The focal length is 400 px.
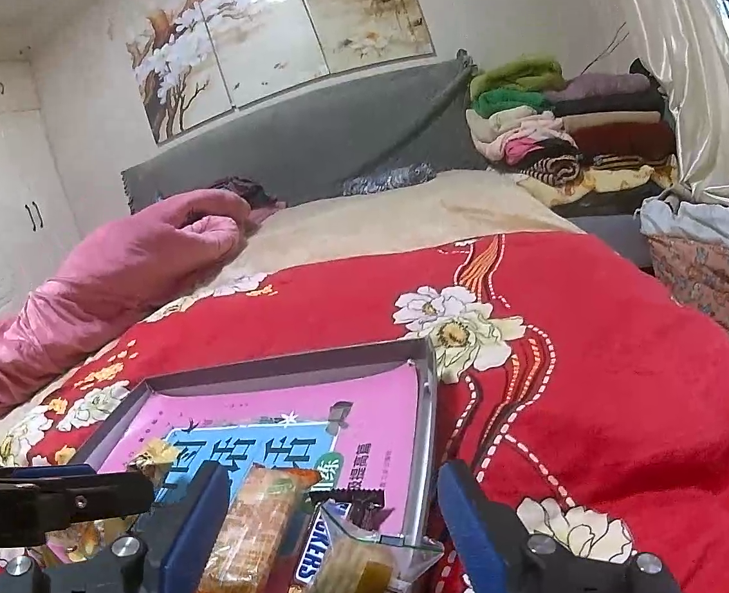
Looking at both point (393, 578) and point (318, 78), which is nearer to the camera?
point (393, 578)

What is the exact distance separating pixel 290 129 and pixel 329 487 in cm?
211.6

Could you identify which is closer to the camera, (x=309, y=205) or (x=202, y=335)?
(x=202, y=335)

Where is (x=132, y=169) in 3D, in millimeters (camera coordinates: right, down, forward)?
(-1496, -914, 2213)

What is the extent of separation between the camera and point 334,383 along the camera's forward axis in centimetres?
31.7

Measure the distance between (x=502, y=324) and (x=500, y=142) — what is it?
4.667 feet

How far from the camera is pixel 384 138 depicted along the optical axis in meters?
1.926

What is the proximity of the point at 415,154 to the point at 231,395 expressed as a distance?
1.810 metres

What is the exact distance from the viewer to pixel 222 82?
6.787 feet

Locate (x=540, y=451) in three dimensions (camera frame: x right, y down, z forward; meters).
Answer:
(0.100, 0.082, 0.193)

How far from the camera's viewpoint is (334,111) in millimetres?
1967

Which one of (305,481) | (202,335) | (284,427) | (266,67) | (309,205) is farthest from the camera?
(266,67)

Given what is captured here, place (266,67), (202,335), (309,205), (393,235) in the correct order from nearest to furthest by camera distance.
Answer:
(202,335) → (393,235) → (309,205) → (266,67)

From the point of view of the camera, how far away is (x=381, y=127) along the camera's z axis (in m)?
1.923

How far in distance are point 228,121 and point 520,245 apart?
83.67 inches

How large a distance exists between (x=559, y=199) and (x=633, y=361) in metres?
1.315

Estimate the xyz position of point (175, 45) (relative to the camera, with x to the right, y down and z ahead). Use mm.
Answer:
(-1144, -1693, 1968)

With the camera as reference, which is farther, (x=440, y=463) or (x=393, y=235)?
(x=393, y=235)

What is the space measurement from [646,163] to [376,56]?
1.495 meters

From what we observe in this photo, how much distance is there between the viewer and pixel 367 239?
83.5cm

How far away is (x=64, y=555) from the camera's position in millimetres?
165

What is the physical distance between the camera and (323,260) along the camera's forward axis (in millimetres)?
753

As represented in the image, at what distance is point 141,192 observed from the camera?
7.185 feet
